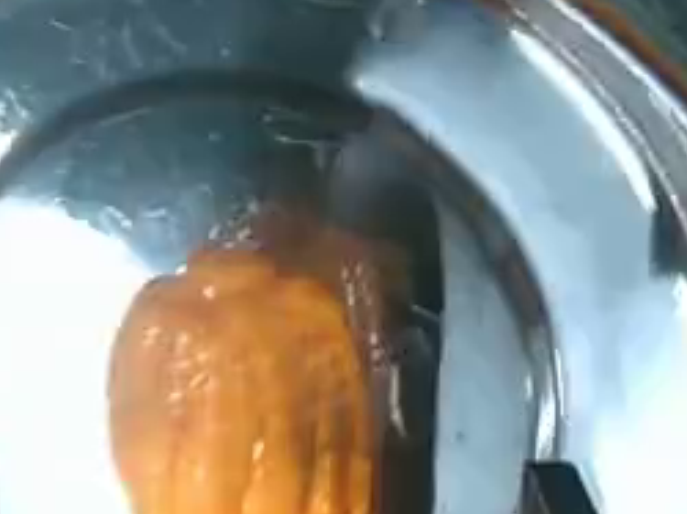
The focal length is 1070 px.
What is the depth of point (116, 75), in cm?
20.8
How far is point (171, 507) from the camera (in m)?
0.173
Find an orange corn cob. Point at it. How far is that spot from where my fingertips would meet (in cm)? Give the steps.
Where the fingertips would meet: at (264, 484), depth ≈ 15.6 cm
Orange corn cob: at (254, 438), depth ≈ 17.0 cm
Forward = object depth - fingertip depth = 17.0 - 15.6 = 1.4 cm
Right of the fingertips ≈ -0.2 cm
Down from the fingertips ≈ -0.2 cm
Straight-line distance = sqrt(forward^2 + right^2 + down^2) = sqrt(1.4^2 + (-0.2)^2 + (-0.2)^2) = 1.4 cm
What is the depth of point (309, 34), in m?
0.202
